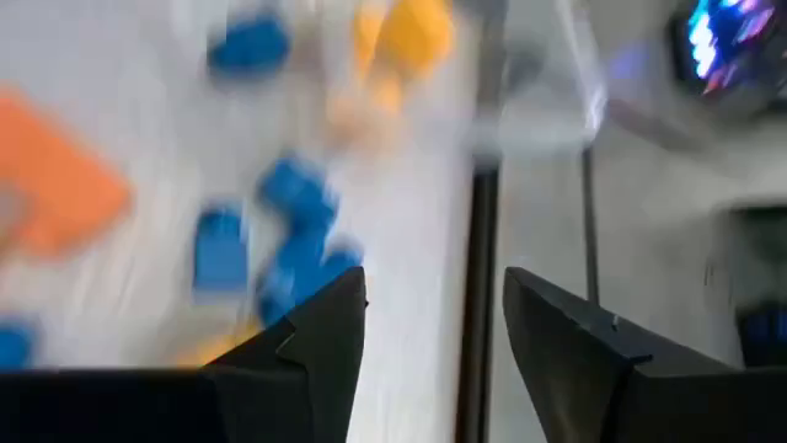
<question>From the camera's view, does putting your hand on the right side of the orange block located at x=69, y=188 and pushing move the orange block located at x=69, y=188 toward the blue block located at x=219, y=241?</question>
<answer>No</answer>
<question>If the orange block located at x=69, y=188 and the blue block located at x=219, y=241 were both pushed rightward across the camera's view, which of the orange block located at x=69, y=188 or the blue block located at x=219, y=241 would be in the lead?</question>
<answer>The blue block</answer>
